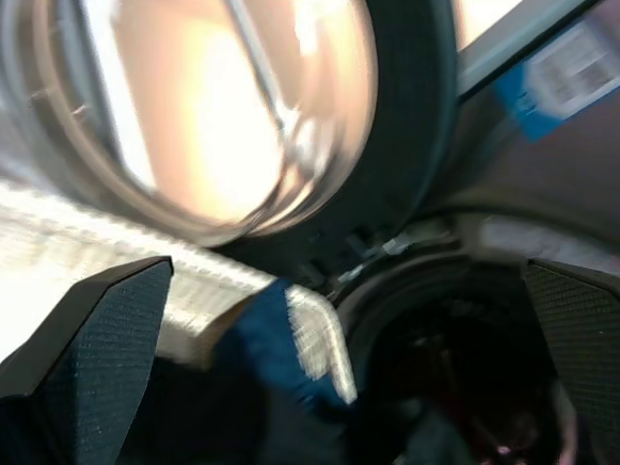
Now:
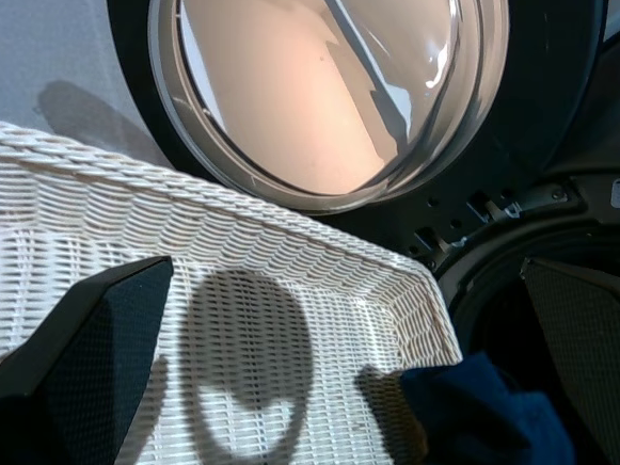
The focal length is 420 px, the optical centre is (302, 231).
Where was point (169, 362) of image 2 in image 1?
hidden
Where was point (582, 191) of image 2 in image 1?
[458, 227]
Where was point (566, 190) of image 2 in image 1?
[446, 225]
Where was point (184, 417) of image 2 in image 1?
hidden
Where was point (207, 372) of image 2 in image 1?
hidden
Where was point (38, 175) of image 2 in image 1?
out of view
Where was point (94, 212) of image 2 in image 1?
out of view
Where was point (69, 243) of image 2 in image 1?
out of view
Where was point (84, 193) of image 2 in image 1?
out of view
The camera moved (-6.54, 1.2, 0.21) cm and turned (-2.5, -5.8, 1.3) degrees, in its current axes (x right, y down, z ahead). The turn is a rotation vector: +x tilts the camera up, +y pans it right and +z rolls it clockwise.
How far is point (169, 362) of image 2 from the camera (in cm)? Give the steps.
Same point in image 1: hidden, so can't triangulate
Depth by eye ≈ 27.8 cm
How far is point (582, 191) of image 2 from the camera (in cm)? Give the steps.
Same point in image 1: (458, 227)
Lens distortion: small
Without the rotation = (458, 227) rotated by (2.5, 5.8, -1.3) degrees = (508, 204)
Parallax in x = 508 − 582 = -74 px
Pixels from centre = 508 − 302 = 206 px
Depth = (focal length × move right − pixels from centre × move ahead) / parallax = (420 × (-6.54) − 206 × 0.21) / (-74) = (-2746.8 − 43.26) / (-74) = -2790.06 / (-74) = 37.7 cm
